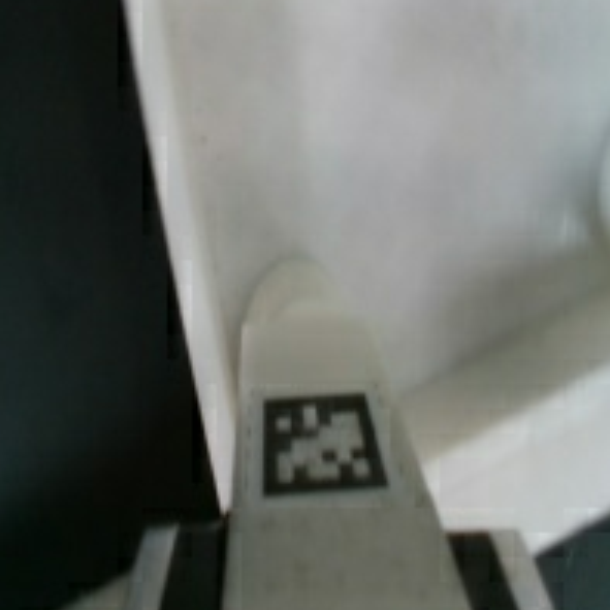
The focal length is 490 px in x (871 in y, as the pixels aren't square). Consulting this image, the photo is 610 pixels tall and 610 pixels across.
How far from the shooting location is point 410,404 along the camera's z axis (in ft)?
0.502

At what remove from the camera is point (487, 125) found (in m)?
0.146

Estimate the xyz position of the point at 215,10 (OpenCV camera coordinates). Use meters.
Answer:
(-0.024, -0.044, 0.130)

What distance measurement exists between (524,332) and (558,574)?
0.058 meters

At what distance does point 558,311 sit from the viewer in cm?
15.9

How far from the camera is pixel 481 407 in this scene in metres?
0.142

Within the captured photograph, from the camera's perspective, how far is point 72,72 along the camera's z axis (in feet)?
0.422

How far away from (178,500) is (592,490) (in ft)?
0.401

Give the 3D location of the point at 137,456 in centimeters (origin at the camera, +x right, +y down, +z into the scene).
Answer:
(-5.1, 2.6, 14.9)

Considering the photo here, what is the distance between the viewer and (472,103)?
0.474 ft

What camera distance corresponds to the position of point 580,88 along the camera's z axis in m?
0.148

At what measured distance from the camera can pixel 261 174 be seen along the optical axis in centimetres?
13.9

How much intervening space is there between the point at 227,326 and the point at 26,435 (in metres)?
0.061

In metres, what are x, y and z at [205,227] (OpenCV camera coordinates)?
(-0.028, -0.012, 0.139)

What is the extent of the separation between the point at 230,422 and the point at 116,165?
0.052 meters

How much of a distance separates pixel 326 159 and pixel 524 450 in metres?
0.071

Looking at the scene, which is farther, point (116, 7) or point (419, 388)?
point (419, 388)

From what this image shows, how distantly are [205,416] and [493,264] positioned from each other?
9.3 centimetres

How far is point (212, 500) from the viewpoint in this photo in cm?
15.5
